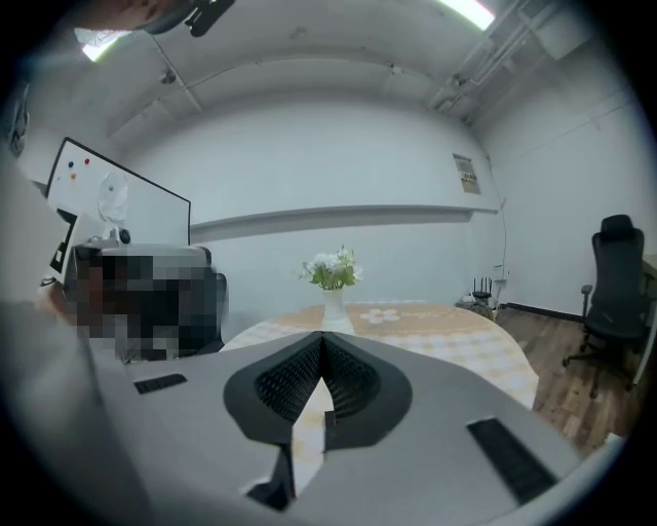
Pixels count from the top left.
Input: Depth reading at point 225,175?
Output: 4.0 feet
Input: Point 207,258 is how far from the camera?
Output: 0.4 feet
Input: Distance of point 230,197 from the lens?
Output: 4.0 feet
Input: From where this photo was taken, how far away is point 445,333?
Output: 1.3 feet
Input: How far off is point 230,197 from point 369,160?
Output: 4.4 feet
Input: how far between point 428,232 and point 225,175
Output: 7.1 feet
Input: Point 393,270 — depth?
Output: 4.8 feet
